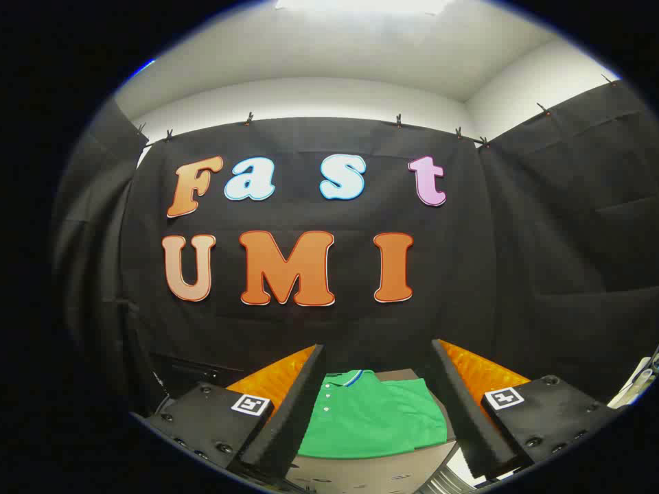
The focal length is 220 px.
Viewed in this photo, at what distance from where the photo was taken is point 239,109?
122.0 centimetres

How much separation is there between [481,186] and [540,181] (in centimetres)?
36.7

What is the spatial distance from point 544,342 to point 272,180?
1.42 m

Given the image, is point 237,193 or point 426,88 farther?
point 426,88

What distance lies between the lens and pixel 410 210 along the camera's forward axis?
0.90 metres

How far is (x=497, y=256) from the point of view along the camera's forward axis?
2.714 ft

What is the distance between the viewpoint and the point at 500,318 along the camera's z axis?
75.7 centimetres

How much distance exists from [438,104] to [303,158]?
1.39m

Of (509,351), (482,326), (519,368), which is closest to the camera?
(519,368)

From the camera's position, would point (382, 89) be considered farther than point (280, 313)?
Yes

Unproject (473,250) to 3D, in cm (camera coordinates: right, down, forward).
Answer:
(66.1, 1.5, 86.6)

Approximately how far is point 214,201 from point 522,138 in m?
1.43

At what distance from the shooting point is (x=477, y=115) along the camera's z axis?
46.27 inches

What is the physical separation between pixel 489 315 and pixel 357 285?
0.70 metres

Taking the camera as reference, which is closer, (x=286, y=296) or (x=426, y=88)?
(x=286, y=296)

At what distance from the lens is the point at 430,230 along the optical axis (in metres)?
0.90

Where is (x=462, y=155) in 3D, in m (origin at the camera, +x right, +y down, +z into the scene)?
(0.680, -0.581, 0.931)

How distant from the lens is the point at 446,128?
1257 mm

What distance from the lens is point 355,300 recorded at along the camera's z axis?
0.85 metres

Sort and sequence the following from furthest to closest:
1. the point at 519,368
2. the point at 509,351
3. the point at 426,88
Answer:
the point at 426,88 > the point at 509,351 > the point at 519,368

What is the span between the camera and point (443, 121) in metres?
1.27

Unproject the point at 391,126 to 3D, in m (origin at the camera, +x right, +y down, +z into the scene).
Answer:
(0.286, -0.728, 0.960)

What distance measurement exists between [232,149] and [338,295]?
935 mm
